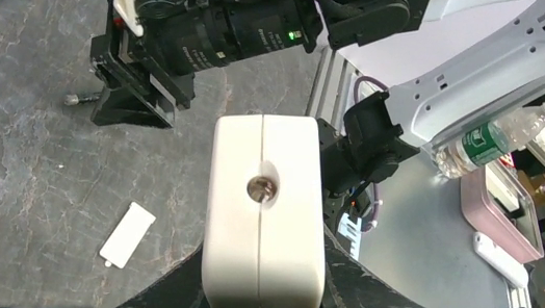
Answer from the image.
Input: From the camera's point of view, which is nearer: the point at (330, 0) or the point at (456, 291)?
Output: point at (330, 0)
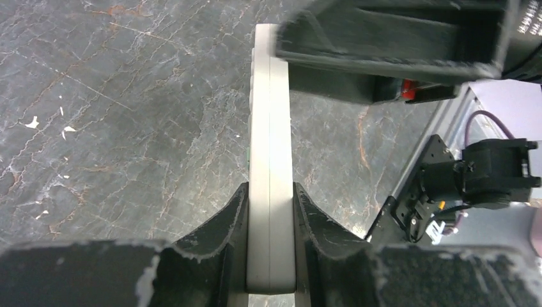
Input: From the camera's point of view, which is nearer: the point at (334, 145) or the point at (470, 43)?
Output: point at (470, 43)
